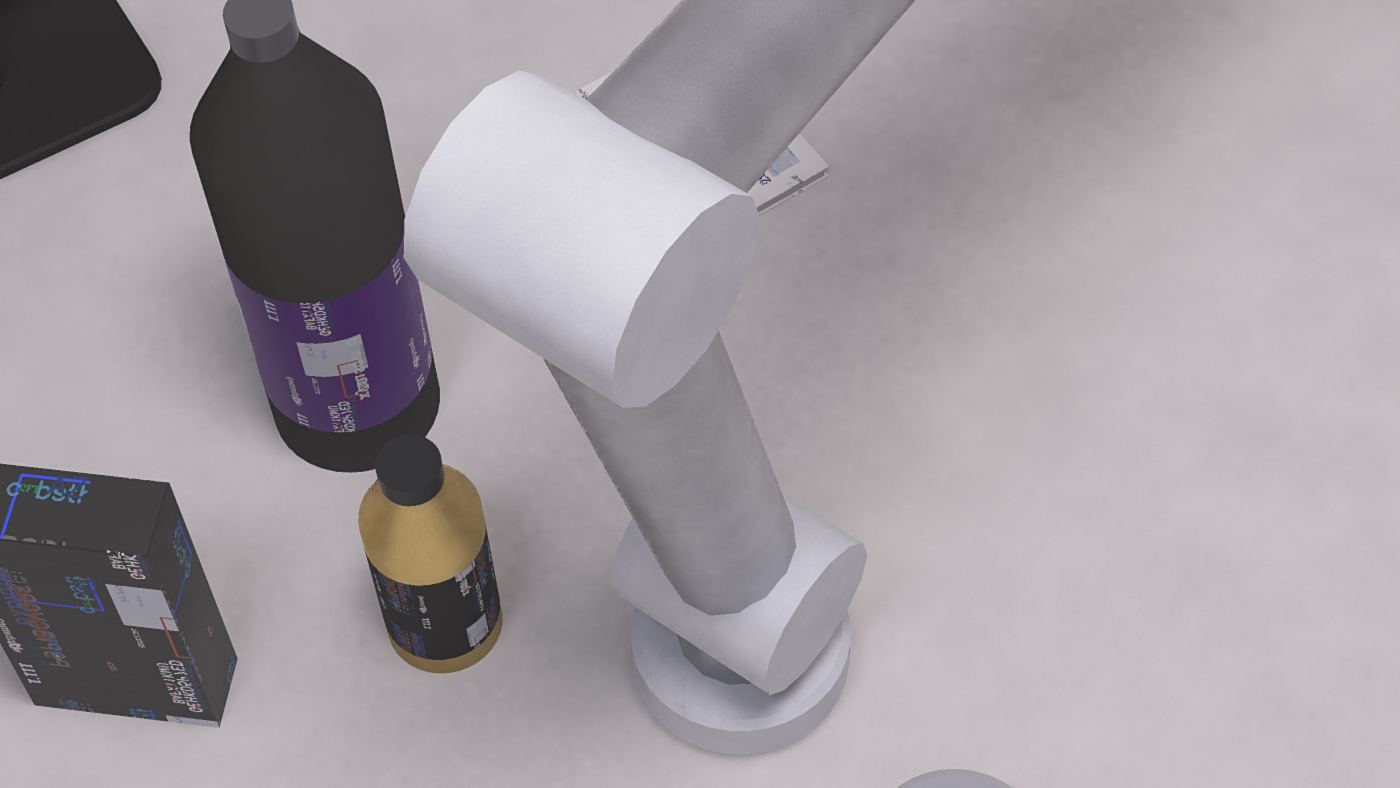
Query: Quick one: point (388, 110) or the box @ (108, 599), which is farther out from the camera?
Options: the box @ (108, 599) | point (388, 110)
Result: point (388, 110)
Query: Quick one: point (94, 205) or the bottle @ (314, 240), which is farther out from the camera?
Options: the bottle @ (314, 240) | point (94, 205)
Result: point (94, 205)
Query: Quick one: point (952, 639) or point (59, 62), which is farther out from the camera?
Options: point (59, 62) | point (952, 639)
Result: point (59, 62)
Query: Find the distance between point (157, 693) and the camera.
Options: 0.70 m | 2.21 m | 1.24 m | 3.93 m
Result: 1.24 m
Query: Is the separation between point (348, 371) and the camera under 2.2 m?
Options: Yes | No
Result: Yes
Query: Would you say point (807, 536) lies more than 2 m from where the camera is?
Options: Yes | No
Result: No
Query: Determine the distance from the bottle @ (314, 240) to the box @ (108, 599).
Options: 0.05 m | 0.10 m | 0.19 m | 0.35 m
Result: 0.19 m
